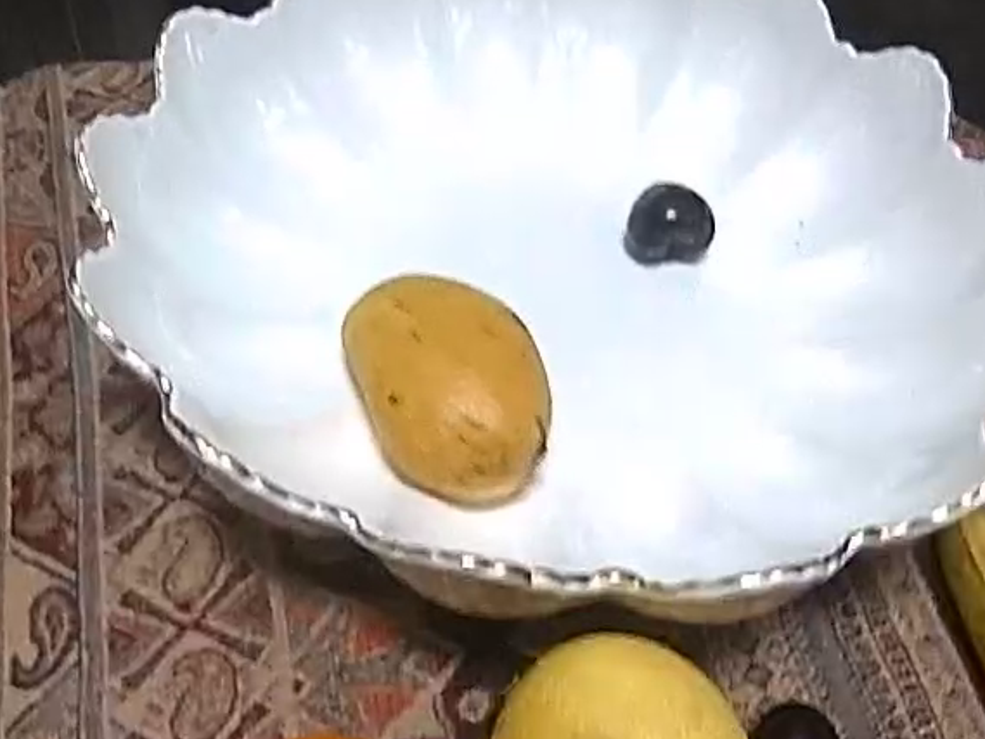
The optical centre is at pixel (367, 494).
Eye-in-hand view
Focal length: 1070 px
1. Please provide the camera-relative position of the smooth yellow mango as an (x, y, z) triple in centimetres, using the convention x right, y down, z forward.
[2.2, -2.7, 27.1]
2. so where's the small round dark plum relative to the camera? x, y, z please, in centimetres, axes x right, y down, z forward.
[9.9, -9.4, 32.6]
